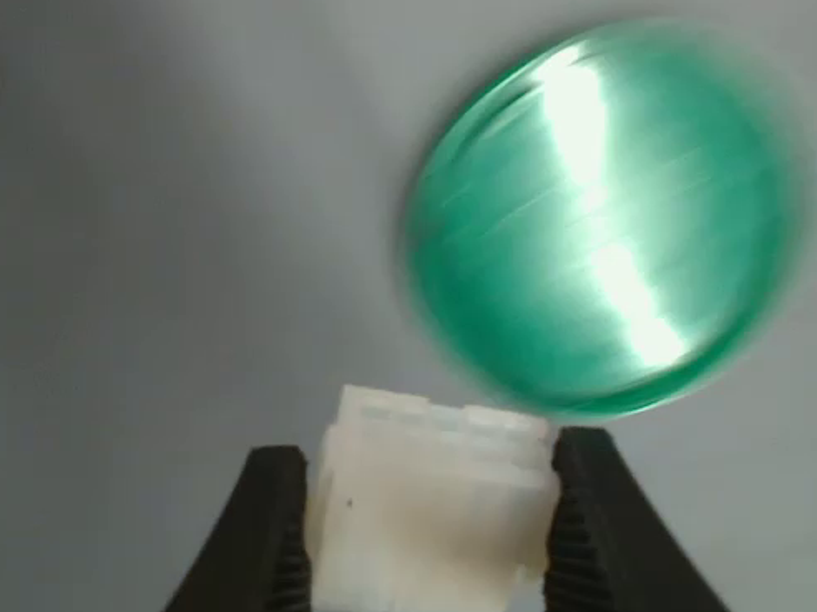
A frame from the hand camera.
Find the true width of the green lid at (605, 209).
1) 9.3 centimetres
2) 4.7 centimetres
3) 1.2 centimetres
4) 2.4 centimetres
1
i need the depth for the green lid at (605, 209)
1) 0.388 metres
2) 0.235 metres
2
